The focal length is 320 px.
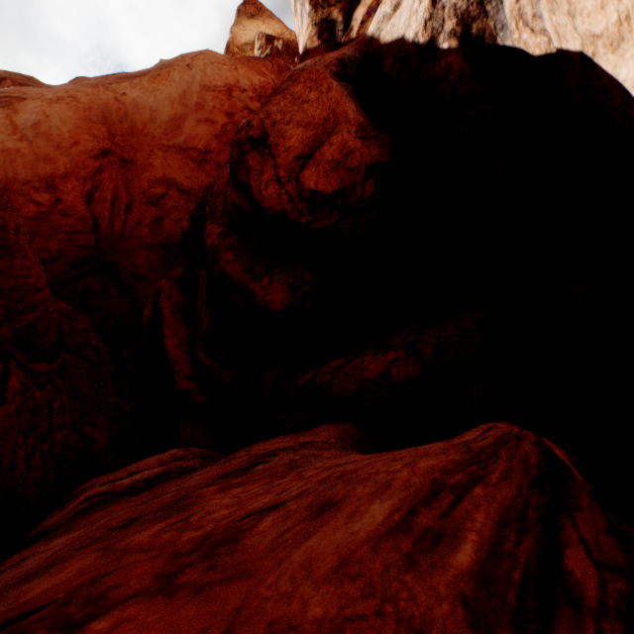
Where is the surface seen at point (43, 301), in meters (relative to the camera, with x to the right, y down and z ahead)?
(-4.26, -0.24, 4.93)

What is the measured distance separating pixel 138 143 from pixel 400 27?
28.6 ft

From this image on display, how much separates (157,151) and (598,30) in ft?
37.7

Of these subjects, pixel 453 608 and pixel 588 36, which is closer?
pixel 453 608

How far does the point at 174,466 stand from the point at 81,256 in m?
9.42

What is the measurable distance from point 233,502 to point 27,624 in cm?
115

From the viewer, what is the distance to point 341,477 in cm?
238

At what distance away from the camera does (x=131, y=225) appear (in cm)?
1081

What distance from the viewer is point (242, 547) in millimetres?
1829

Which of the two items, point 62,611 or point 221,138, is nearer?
point 62,611

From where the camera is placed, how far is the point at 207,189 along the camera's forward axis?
848 cm

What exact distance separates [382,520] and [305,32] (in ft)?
69.0

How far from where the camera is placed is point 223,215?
686cm

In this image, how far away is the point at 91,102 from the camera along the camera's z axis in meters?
9.49

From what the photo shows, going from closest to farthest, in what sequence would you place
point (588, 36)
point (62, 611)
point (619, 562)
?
point (62, 611), point (619, 562), point (588, 36)

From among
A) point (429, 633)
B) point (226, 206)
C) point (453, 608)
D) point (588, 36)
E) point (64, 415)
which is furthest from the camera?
point (226, 206)

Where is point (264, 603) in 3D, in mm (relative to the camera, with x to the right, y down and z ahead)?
(-246, 1333, 1474)

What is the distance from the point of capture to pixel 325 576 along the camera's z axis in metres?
1.58

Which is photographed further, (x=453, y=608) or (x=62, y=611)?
(x=62, y=611)

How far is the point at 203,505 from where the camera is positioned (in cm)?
240

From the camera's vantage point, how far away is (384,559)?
165cm

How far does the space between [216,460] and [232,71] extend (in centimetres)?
1142

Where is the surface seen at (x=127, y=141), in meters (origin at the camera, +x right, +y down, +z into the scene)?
(-6.03, -5.59, 10.08)
